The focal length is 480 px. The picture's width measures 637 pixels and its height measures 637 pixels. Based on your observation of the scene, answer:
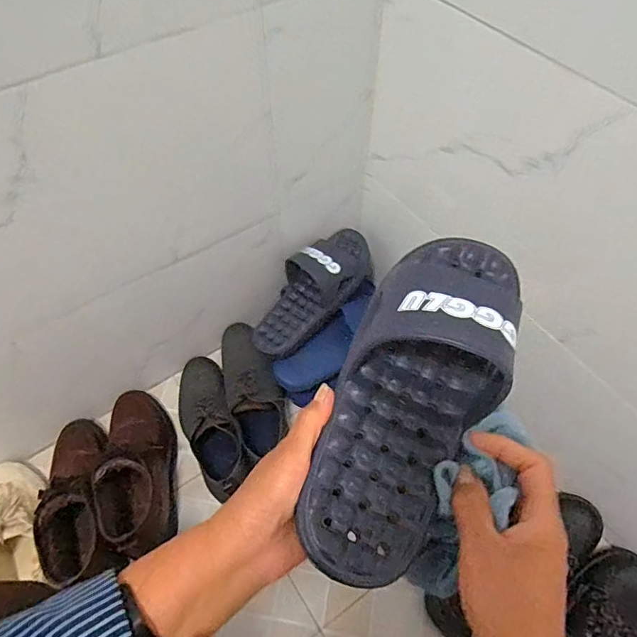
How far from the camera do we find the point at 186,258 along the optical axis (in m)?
0.734

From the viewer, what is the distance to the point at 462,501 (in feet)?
1.007

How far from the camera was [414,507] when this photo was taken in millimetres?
321

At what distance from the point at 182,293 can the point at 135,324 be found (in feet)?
0.301

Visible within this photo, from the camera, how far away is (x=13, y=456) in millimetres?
821

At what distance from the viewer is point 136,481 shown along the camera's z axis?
2.506ft

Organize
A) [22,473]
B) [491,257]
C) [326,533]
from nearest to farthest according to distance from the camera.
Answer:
[326,533] < [491,257] < [22,473]

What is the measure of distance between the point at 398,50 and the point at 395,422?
50.7 centimetres

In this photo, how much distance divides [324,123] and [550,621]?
631mm

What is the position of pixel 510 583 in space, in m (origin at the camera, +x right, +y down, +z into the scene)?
(0.110, 0.151, 0.276)

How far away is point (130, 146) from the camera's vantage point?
0.563m

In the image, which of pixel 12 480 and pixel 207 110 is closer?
pixel 207 110

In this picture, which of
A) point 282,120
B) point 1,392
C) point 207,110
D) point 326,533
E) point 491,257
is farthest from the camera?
point 1,392

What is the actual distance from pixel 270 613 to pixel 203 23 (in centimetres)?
77.0

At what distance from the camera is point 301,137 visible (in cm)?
68.8

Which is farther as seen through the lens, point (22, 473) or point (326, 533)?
point (22, 473)

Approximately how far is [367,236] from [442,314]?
1.997ft

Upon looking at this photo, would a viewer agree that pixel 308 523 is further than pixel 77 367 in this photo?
No

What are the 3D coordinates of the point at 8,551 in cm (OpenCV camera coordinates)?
(-46.7, 35.1, 72.3)

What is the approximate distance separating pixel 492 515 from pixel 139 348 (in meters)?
0.683

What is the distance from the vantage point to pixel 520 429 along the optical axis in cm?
34.5

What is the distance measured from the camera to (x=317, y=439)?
33.1 centimetres

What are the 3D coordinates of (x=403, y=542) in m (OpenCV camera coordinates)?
(0.055, 0.144, 0.311)
